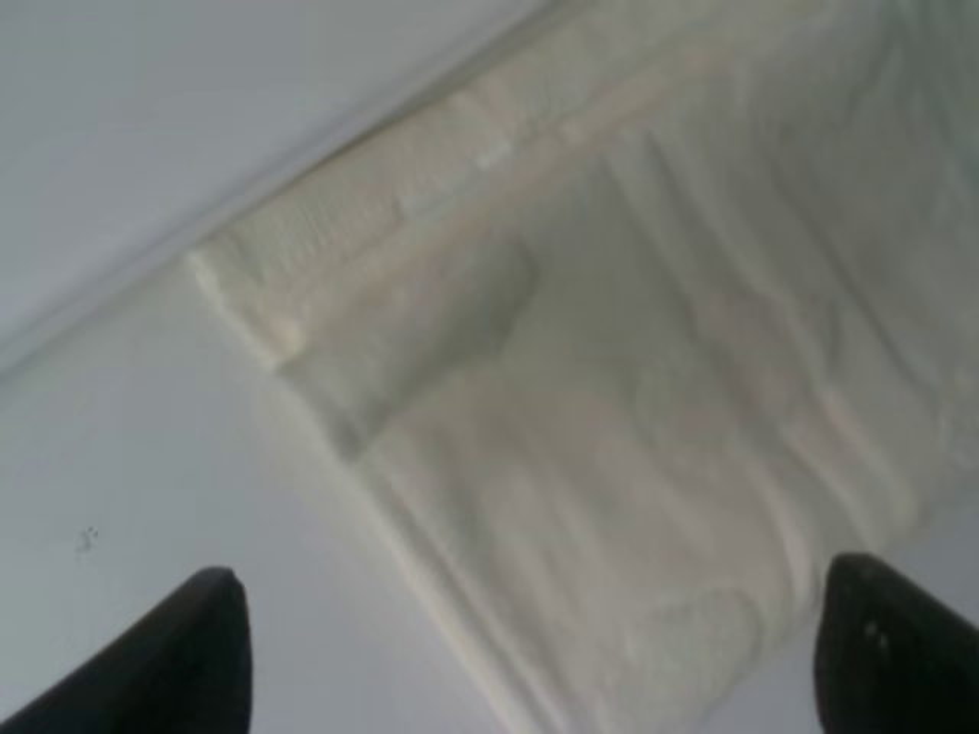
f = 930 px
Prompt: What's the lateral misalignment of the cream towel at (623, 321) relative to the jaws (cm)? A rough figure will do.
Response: 2 cm to the right

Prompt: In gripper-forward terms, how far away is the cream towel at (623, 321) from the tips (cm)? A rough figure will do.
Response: 7 cm

